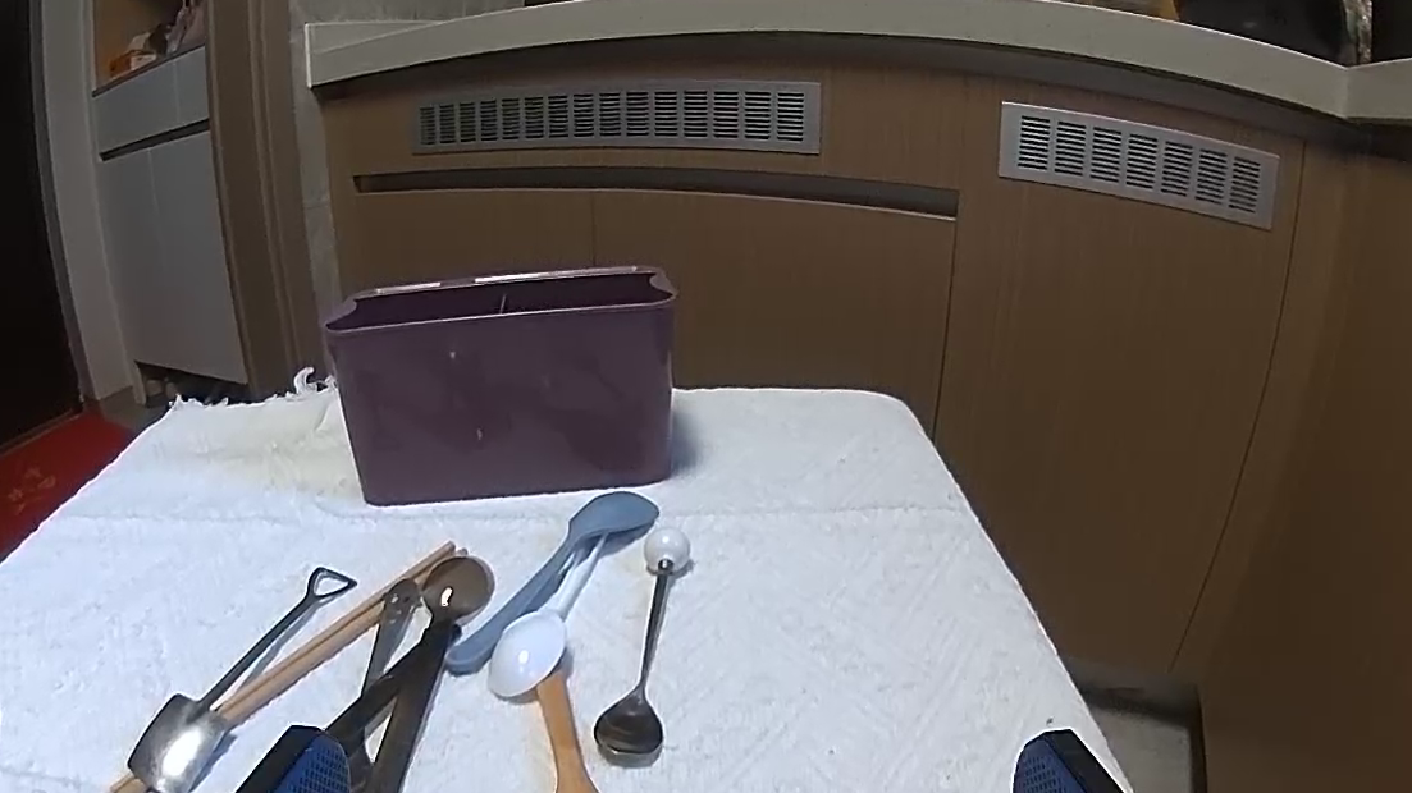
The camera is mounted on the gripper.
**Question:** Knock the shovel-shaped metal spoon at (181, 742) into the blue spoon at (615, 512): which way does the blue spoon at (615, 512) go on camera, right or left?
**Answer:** Right

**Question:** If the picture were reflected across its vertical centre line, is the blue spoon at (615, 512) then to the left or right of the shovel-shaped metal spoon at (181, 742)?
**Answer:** Left

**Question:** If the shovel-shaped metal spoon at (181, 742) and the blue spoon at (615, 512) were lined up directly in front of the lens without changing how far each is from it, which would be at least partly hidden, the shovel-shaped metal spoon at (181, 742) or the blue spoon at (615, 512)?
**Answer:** The blue spoon

